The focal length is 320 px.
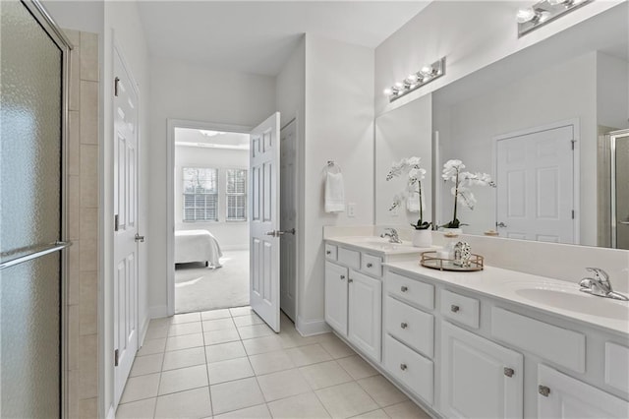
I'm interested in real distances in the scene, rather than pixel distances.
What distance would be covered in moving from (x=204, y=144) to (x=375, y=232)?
230 inches

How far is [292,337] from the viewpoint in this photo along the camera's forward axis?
113 inches

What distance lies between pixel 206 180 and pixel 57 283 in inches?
270

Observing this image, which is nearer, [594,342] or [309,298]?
[594,342]

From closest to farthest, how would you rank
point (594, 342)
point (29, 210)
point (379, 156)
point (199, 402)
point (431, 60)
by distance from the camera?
1. point (594, 342)
2. point (29, 210)
3. point (199, 402)
4. point (431, 60)
5. point (379, 156)

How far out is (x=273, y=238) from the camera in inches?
116

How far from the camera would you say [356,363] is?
240 cm

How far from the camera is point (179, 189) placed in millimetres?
7770

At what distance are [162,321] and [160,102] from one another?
2.30m

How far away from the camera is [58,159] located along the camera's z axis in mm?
1475

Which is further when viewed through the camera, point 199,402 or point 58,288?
point 199,402

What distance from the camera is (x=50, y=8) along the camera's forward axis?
1.52 meters

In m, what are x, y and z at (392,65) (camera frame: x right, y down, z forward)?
(0.73, -1.34, 2.95)

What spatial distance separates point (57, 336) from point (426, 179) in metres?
2.46

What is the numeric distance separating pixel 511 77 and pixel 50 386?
2.85 meters

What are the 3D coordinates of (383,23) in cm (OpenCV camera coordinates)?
(60, -162, 277)

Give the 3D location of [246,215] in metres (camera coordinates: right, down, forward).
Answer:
(-1.83, 0.17, 8.49)

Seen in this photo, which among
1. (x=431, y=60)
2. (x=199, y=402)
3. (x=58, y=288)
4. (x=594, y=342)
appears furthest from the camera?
(x=431, y=60)

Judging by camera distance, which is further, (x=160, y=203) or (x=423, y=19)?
(x=160, y=203)

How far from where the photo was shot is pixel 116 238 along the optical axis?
178 centimetres

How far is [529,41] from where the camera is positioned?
69.9 inches

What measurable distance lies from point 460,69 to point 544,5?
596 mm

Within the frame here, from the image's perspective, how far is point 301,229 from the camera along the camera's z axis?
2947mm
